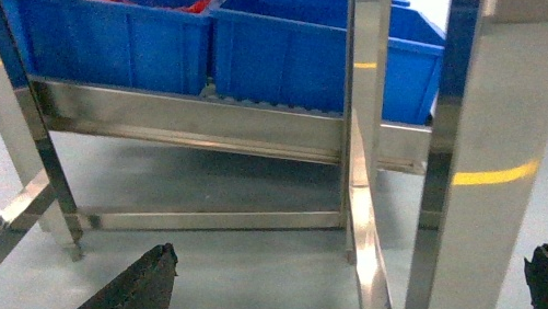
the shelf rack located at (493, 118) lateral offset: right: 6.8cm
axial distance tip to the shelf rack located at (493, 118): 9.2cm
